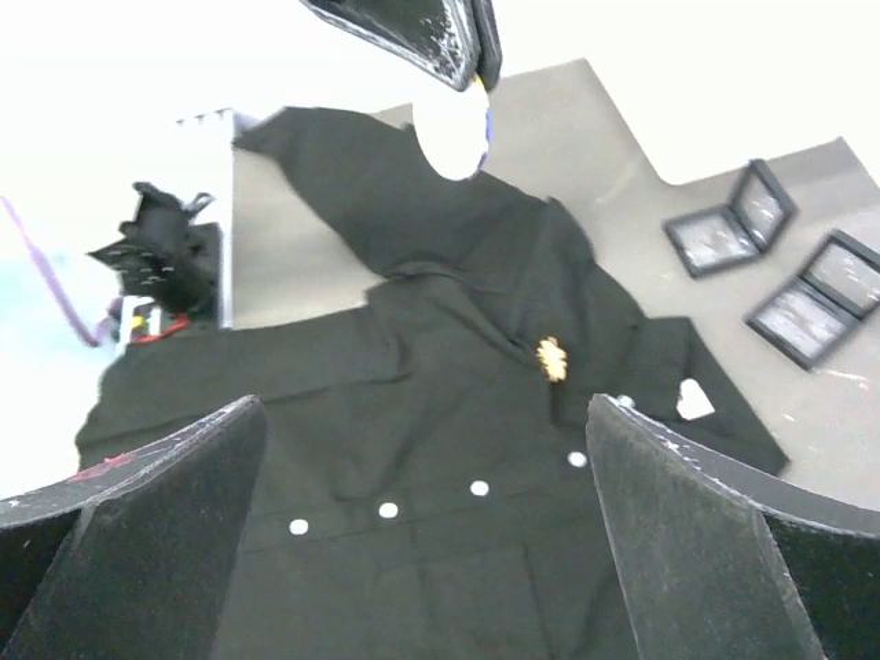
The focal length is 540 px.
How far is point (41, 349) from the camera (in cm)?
61.2
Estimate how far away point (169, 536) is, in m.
0.10
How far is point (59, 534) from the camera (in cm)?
6.7
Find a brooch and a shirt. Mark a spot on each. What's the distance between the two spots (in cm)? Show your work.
Brooch: at (553, 358), depth ≈ 49.7 cm
Shirt: at (344, 385), depth ≈ 53.2 cm
Offset across the image ≈ 20.1 cm
Depth offset = 53.2 - 49.7 = 3.5 cm
Total distance = sqrt(offset across the image^2 + depth offset^2) = sqrt(20.1^2 + 3.5^2) = 20.4 cm
